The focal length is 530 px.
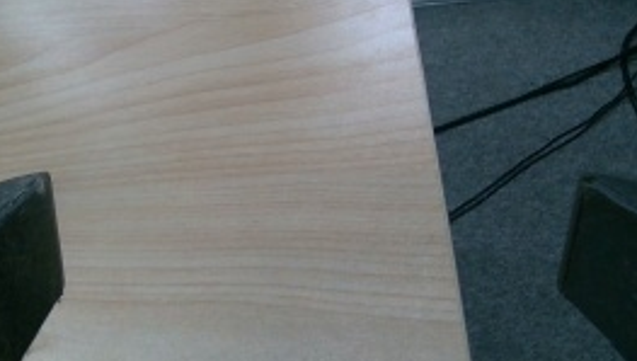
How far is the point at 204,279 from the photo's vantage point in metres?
0.14

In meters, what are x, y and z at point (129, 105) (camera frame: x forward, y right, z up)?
(0.184, -0.068, 0.027)

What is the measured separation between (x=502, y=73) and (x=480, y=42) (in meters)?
0.11

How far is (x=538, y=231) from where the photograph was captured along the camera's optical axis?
90.6 centimetres

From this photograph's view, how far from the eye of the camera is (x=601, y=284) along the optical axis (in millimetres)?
89

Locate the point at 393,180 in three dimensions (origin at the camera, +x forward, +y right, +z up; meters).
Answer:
(0.151, 0.021, 0.000)

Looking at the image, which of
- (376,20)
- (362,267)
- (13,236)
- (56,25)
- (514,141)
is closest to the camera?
(13,236)

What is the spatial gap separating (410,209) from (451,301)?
28 mm

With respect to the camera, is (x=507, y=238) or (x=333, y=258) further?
(x=507, y=238)

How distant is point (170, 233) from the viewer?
0.484ft

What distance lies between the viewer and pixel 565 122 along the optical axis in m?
1.03

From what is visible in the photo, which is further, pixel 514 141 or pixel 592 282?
pixel 514 141

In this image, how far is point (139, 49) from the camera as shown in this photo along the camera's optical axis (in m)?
0.20

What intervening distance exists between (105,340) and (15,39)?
0.16 metres

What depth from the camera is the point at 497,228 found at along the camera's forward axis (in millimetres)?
919

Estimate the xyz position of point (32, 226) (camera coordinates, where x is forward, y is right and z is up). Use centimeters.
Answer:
(8.0, -4.5, -0.7)

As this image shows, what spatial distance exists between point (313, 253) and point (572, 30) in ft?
4.06

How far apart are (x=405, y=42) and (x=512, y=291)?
74.6 cm

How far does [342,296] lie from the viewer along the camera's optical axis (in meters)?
0.13

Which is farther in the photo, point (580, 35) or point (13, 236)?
point (580, 35)

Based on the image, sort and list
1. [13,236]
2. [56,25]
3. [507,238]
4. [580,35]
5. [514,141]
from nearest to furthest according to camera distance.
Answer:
[13,236]
[56,25]
[507,238]
[514,141]
[580,35]

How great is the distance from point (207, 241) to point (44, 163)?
71mm

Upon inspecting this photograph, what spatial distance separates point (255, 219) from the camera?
14.8 centimetres
